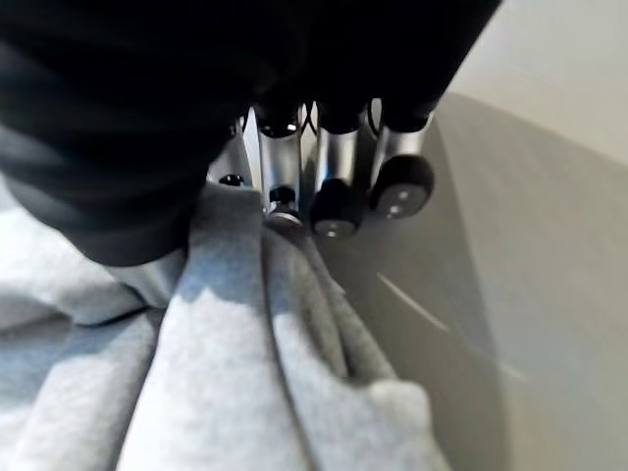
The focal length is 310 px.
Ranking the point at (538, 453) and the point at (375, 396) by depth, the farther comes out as the point at (538, 453).
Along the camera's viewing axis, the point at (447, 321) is 6.0 in out.
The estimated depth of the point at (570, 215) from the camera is 6.1 in.
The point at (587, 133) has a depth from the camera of 6.6 in.
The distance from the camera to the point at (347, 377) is 3.2 in.
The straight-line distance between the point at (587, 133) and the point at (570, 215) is 2.0 in.
